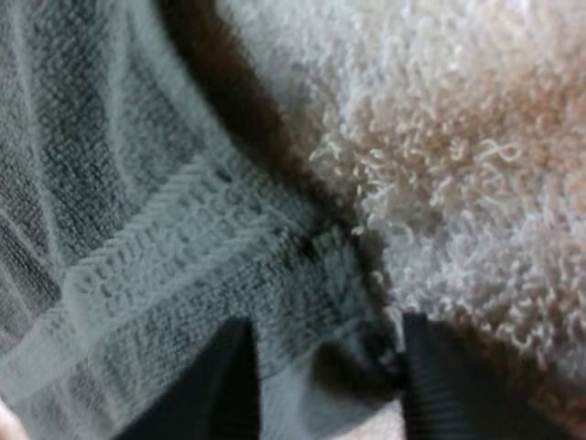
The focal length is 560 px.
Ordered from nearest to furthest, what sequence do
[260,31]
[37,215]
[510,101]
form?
[510,101] < [260,31] < [37,215]

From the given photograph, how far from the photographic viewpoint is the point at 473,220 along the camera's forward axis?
0.105m

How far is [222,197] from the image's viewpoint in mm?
129

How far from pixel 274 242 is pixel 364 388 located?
1.50 inches

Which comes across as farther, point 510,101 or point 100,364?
point 100,364

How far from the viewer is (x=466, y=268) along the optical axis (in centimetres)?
11.0

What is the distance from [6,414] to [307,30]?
341 millimetres

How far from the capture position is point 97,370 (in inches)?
8.09

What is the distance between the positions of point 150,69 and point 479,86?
0.079m

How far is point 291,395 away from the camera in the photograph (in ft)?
0.452

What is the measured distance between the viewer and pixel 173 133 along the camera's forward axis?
0.440ft

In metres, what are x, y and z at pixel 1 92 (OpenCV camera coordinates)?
(-0.095, -0.043, 0.179)

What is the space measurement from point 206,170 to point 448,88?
59mm

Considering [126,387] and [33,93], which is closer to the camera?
[33,93]

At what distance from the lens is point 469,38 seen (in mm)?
91

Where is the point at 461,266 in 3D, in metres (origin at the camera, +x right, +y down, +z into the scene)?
(0.032, 0.007, 0.110)

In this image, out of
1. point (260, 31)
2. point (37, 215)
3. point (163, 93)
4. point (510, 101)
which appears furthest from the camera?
point (37, 215)

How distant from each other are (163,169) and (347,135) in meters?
0.050

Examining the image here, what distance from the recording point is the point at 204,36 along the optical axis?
0.404ft

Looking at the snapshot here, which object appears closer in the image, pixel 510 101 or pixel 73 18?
pixel 510 101

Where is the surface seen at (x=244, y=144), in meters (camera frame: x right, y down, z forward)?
(-0.013, -0.020, 0.130)

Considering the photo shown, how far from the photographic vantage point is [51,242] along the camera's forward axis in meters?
0.186

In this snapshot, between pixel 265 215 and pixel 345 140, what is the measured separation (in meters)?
0.031
